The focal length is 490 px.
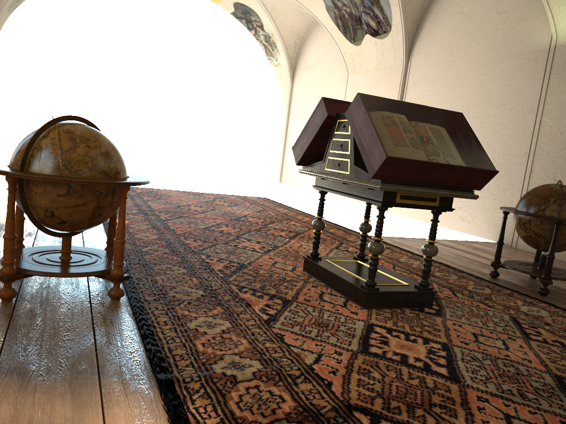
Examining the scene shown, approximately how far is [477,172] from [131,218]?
530cm

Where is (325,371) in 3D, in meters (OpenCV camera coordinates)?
(0.27, 0.95, 3.09)

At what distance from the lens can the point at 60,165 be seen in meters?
3.65

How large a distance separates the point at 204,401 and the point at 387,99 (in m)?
3.19

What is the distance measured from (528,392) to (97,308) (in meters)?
3.10

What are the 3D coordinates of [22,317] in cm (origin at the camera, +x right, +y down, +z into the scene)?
(-182, 67, 342)

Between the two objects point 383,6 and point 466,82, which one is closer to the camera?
point 466,82

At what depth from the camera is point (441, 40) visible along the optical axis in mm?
12600

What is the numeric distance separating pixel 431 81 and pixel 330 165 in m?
9.09

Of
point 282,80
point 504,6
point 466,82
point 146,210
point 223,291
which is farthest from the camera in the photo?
point 282,80

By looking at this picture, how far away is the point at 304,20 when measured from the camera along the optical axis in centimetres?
1906

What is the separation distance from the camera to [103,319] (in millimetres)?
3558

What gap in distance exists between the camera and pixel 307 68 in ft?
64.8

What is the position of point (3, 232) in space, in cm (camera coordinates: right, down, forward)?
(-336, 12, 589)

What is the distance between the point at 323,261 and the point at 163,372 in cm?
295

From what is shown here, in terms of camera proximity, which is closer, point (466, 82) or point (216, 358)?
point (216, 358)

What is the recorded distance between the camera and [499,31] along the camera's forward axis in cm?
1089

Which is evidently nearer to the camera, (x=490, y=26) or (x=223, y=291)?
(x=223, y=291)

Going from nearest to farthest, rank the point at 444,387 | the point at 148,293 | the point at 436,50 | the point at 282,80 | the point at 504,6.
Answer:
the point at 444,387
the point at 148,293
the point at 504,6
the point at 436,50
the point at 282,80

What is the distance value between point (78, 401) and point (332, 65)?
1694cm

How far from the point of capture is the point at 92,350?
120 inches

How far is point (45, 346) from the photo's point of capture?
302 cm

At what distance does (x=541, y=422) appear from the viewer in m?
2.79
